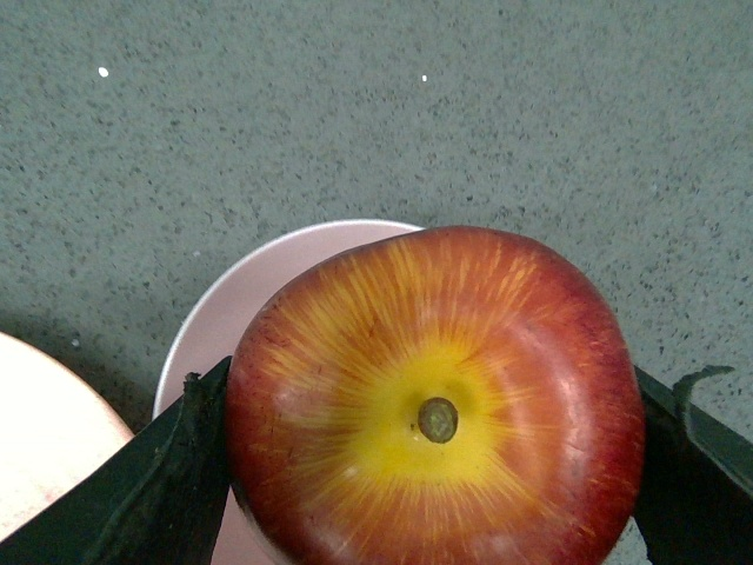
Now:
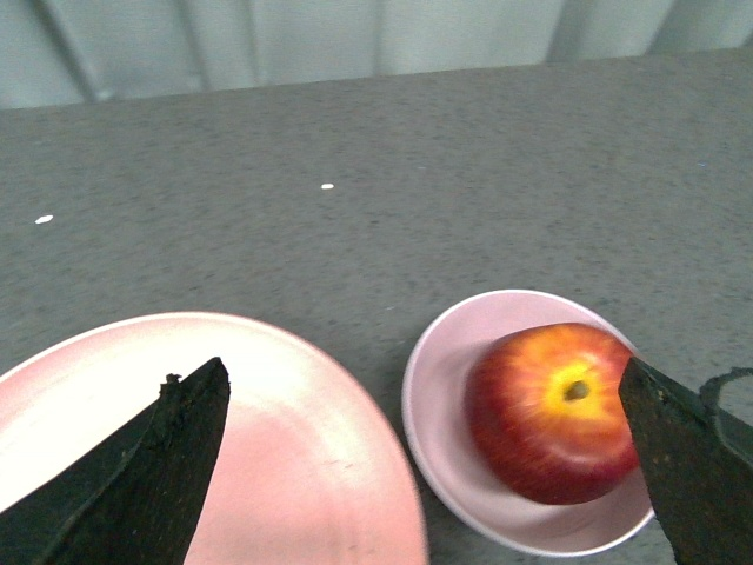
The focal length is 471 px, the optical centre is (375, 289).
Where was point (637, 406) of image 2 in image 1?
on the gripper
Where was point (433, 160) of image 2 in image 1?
[275, 19]
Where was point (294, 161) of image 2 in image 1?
[54, 31]
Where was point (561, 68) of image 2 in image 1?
out of view
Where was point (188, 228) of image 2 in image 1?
out of view
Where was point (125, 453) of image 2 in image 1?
on the gripper
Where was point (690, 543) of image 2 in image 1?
on the gripper
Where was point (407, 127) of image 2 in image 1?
out of view
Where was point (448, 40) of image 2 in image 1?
out of view
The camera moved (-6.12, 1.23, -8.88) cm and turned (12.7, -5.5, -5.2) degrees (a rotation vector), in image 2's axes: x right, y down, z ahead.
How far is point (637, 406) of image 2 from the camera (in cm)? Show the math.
Same point in image 1: it moves with the camera, so can't triangulate
Depth by eye ≈ 9.4 cm
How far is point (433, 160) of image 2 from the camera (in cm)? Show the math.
Same point in image 1: (275, 19)
Lens distortion: small
Without the rotation = (275, 19) rotated by (-12.7, 5.5, 5.2) degrees = (346, 141)
Shift in x = 346 - 433 = -87 px
Pixels from centre = 346 - 375 = -29 px
Depth = (focal length · move right - pixels from centre · move ahead) / shift = (471 · (-6.12) - (-29) · (-8.88)) / (-87) = (-2882.52 - 257.52) / (-87) = -3140.04 / (-87) = 36.1 cm
